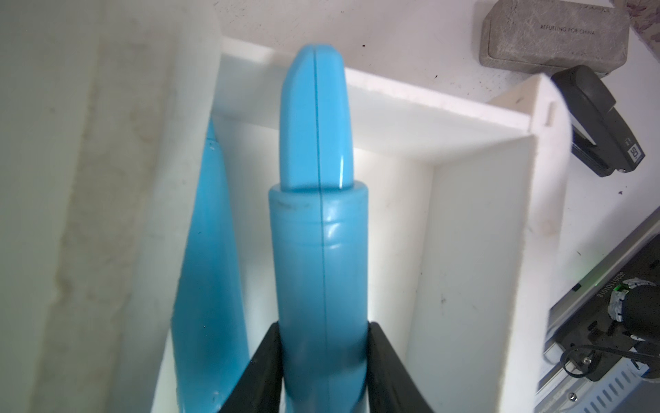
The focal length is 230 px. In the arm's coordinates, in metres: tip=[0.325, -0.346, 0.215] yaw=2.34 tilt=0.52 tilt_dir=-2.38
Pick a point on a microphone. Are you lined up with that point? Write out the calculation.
Microphone: at (318, 232)
Spot straight below the gripper: (326, 334)
Error right in the image ≈ -0.002 m
Error up in the image ≈ 0.041 m
Image right, in the arm's axes = (cos(yaw), sin(yaw)) = (cos(2.34), sin(2.34)) = (-0.696, 0.718)
Image up, in the arm's axes = (-sin(yaw), cos(yaw)) = (-0.718, -0.696)
Move = error right × image right + error up × image up = -0.002 × (-0.696, 0.718) + 0.041 × (-0.718, -0.696) = (-0.028, -0.030) m
Goal = tip + move = (0.325, -0.346) + (-0.028, -0.030) = (0.297, -0.376) m
Distance to move = √((-0.028)² + (-0.030)²) = 0.041 m
Lined up (within 0.02 m)? 0.041 ≥ 0.02, so no
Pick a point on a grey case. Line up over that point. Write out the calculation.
Grey case: at (553, 32)
Spot straight below the gripper: (326, 334)
Error right in the image ≈ 0.278 m
Error up in the image ≈ 0.251 m
Image right, in the arm's axes = (cos(yaw), sin(yaw)) = (cos(2.34), sin(2.34)) = (-0.696, 0.718)
Image up, in the arm's axes = (-sin(yaw), cos(yaw)) = (-0.718, -0.696)
Move = error right × image right + error up × image up = 0.278 × (-0.696, 0.718) + 0.251 × (-0.718, -0.696) = (-0.374, 0.025) m
Goal = tip + move = (0.325, -0.346) + (-0.374, 0.025) = (-0.049, -0.321) m
Distance to move = √((-0.374)² + 0.025²) = 0.375 m
Already lined up (within 0.02 m)? 0.375 ≥ 0.02, so no
